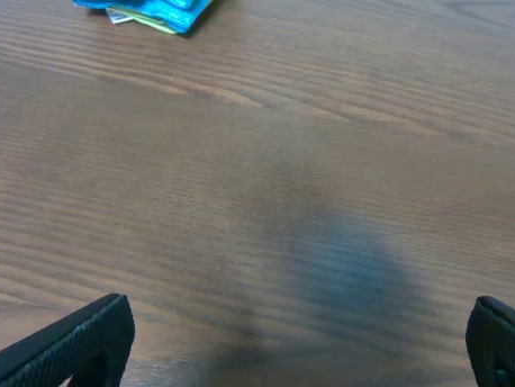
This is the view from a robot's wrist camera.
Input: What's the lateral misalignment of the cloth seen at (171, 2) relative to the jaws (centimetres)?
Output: My estimate is 11.3 cm to the left.
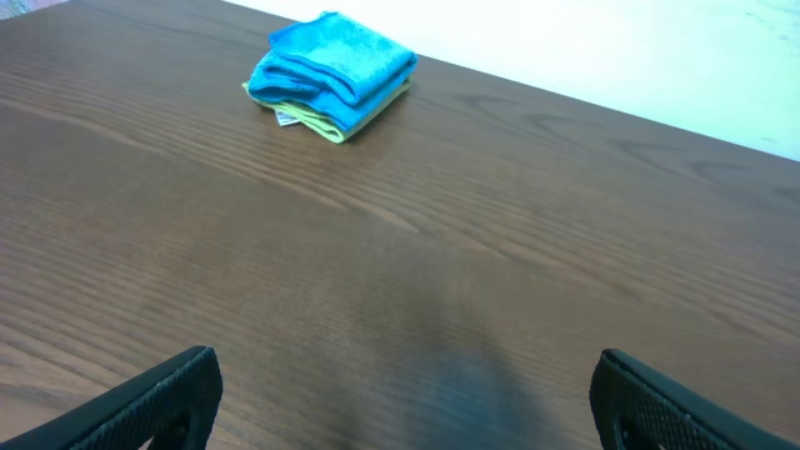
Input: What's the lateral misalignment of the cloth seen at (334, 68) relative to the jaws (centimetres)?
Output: My estimate is 6.0 cm to the left.
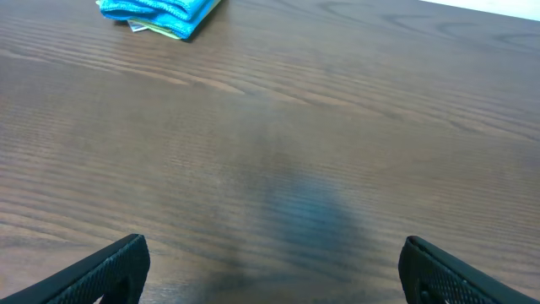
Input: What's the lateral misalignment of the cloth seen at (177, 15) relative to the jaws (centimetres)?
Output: My estimate is 11.2 cm to the left.
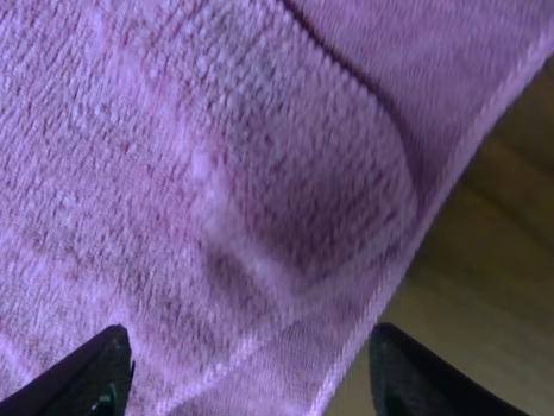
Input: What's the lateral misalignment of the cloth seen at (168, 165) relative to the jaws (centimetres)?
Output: My estimate is 2.4 cm to the left.
